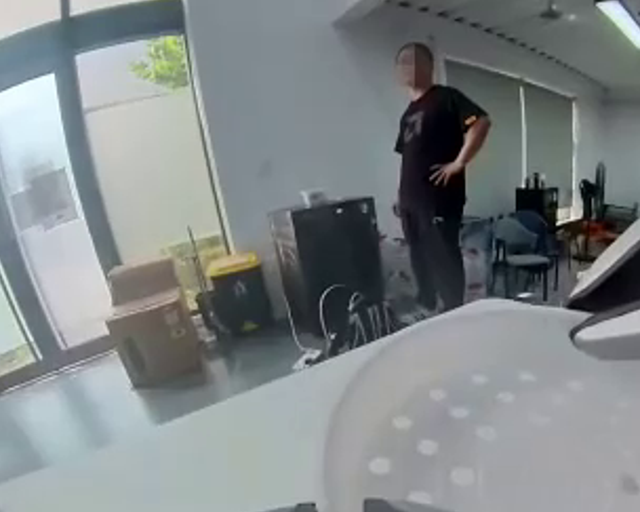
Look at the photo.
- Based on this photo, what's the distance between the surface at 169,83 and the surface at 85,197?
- Approximately 1.10m.
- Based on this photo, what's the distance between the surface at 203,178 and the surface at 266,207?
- Approximately 0.59m.
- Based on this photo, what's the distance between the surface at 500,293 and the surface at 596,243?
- Approximately 2.61m.
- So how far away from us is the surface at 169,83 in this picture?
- Roughly 2.43m from the viewpoint.
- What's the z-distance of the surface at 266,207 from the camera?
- Its depth is about 2.59m.
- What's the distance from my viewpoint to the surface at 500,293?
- Approximately 2.94m.
